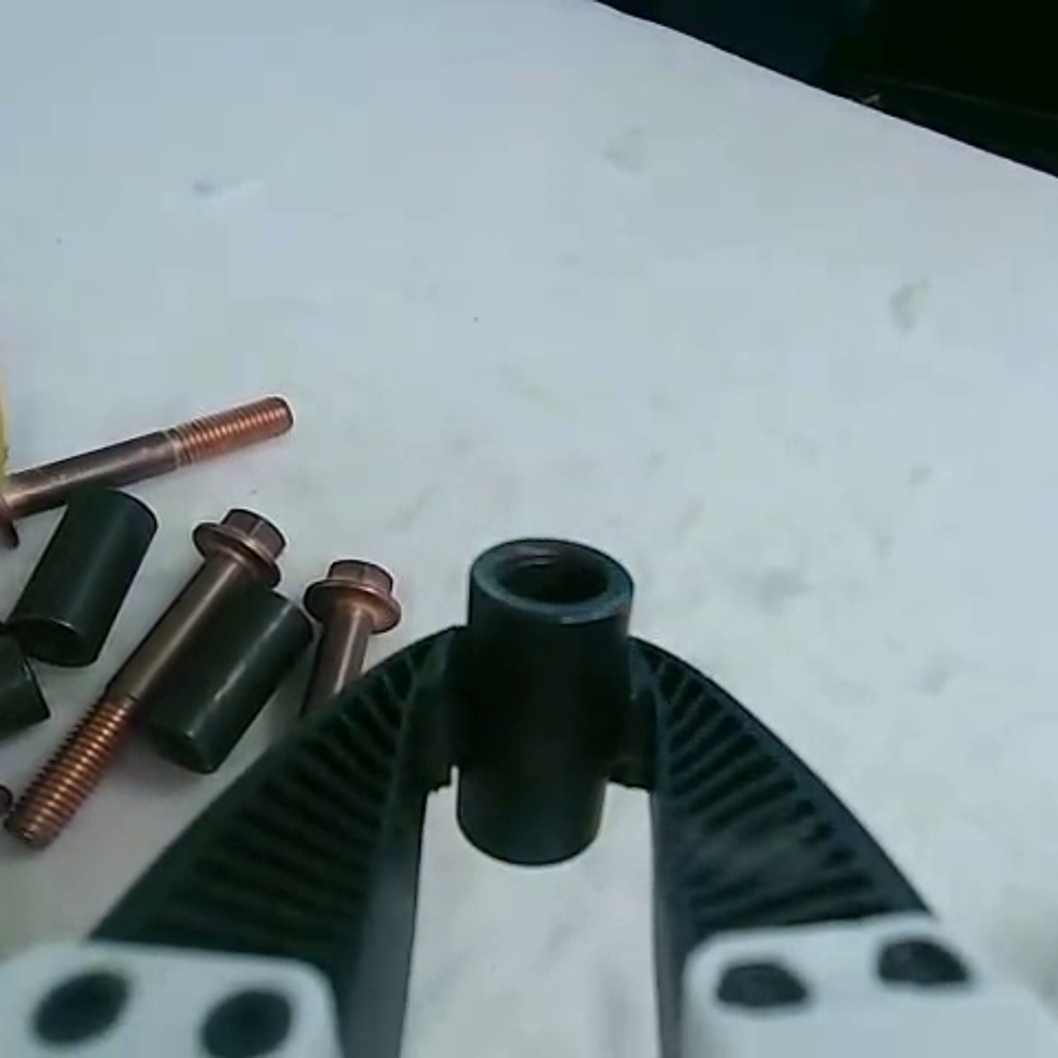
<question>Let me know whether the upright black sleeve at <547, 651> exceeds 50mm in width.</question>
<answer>Nope.</answer>
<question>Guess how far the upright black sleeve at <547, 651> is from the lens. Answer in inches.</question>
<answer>I'd say 4.7in.</answer>
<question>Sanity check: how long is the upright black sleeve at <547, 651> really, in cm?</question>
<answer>Approximately 4.3cm.</answer>
